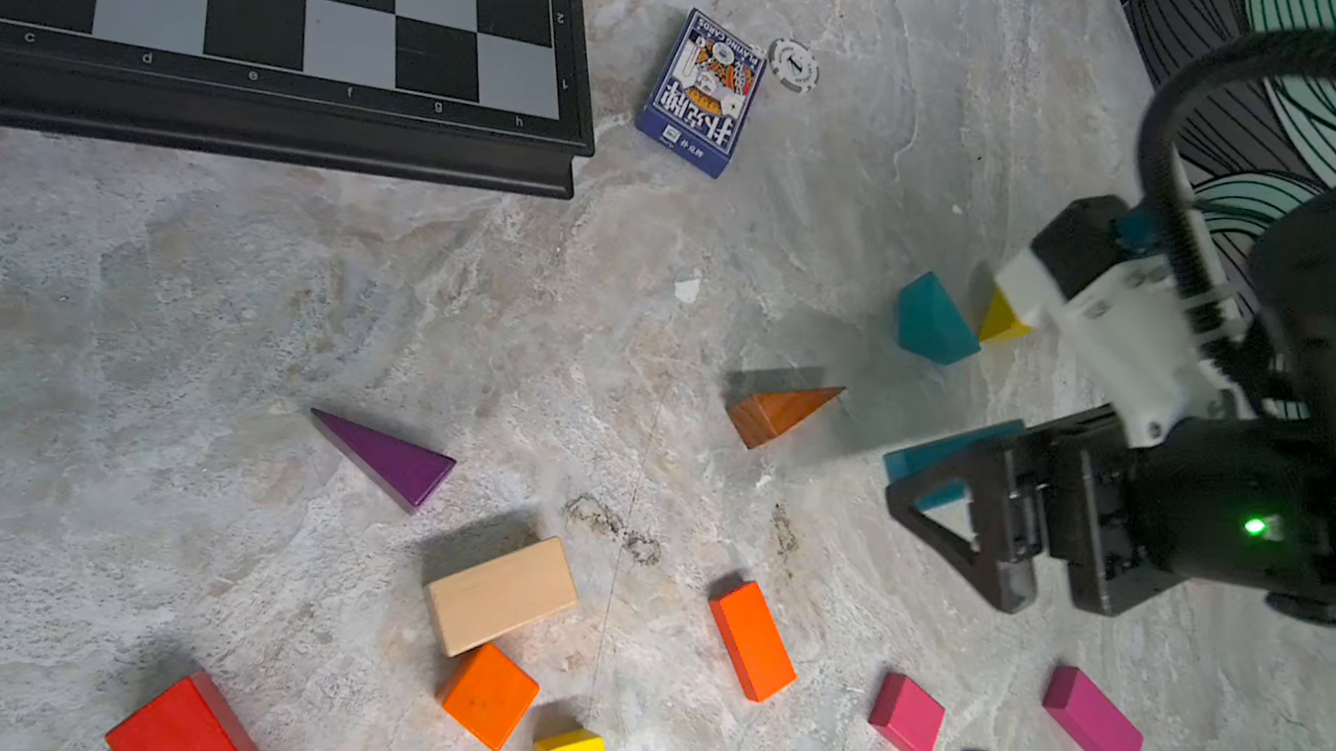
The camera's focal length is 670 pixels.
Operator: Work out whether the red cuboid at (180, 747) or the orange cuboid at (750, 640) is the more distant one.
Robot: The orange cuboid, it's more distant.
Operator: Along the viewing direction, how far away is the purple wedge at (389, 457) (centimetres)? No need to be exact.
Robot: It's roughly 28 centimetres from the lens.
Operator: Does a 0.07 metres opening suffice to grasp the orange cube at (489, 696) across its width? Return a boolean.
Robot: true
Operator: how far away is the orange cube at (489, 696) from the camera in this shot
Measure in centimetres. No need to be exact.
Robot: I'd say 27 centimetres.
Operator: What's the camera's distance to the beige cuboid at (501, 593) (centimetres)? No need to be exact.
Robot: 28 centimetres from the camera.
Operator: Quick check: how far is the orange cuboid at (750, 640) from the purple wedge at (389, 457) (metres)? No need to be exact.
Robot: Just about 0.19 metres.
